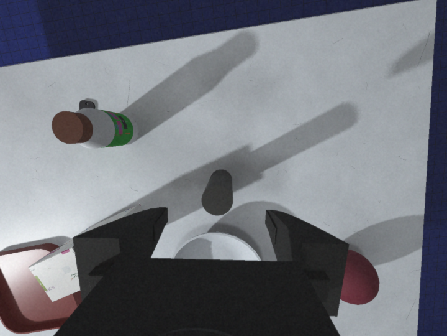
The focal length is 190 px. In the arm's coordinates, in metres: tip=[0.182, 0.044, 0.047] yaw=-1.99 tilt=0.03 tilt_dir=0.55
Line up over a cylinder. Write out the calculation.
Cylinder: at (218, 194)
Going straight down, the gripper lands at: (219, 197)
Offset right in the image ≈ -0.001 m
Offset up in the image ≈ 0.005 m
Image right, in the arm's axes = (cos(yaw), sin(yaw)) = (cos(-1.99), sin(-1.99)) = (-0.407, -0.913)
Image up, in the arm's axes = (-sin(yaw), cos(yaw)) = (0.913, -0.407)
Move = offset right × image right + offset up × image up = -0.001 × (-0.407, -0.913) + 0.005 × (0.913, -0.407) = (0.005, -0.001) m
New position = tip + move = (0.182, 0.044) + (0.005, -0.001) = (0.187, 0.043) m
Length of the move = √(0.005² + (-0.001)²) = 0.005 m
Lined up before the move (within 0.02 m)? 0.005 < 0.02, so yes
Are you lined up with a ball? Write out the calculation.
Ball: at (359, 280)
Going straight down, the gripper lands at: (219, 197)
Offset right in the image ≈ 0.171 m
Offset up in the image ≈ -0.107 m
Image right, in the arm's axes = (cos(yaw), sin(yaw)) = (cos(-1.99), sin(-1.99)) = (-0.407, -0.913)
Image up, in the arm's axes = (-sin(yaw), cos(yaw)) = (0.913, -0.407)
Move = offset right × image right + offset up × image up = 0.171 × (-0.407, -0.913) + (-0.107) × (0.913, -0.407) = (-0.167, -0.113) m
New position = tip + move = (0.182, 0.044) + (-0.167, -0.113) = (0.015, -0.069) m
Length of the move = √((-0.167)² + (-0.113)²) = 0.202 m
Lined up (within 0.02 m)? 0.202 ≥ 0.02, so no
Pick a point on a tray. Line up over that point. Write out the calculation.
Tray: at (27, 294)
Going straight down, the gripper lands at: (219, 197)
Offset right in the image ≈ -0.326 m
Offset up in the image ≈ -0.211 m
Image right, in the arm's axes = (cos(yaw), sin(yaw)) = (cos(-1.99), sin(-1.99)) = (-0.407, -0.913)
Image up, in the arm's axes = (-sin(yaw), cos(yaw)) = (0.913, -0.407)
Move = offset right × image right + offset up × image up = -0.326 × (-0.407, -0.913) + (-0.211) × (0.913, -0.407) = (-0.060, 0.384) m
New position = tip + move = (0.182, 0.044) + (-0.060, 0.384) = (0.122, 0.428) m
Length of the move = √((-0.060)² + 0.384²) = 0.389 m
Lined up before the move (within 0.02 m)? 0.389 ≥ 0.02, so no
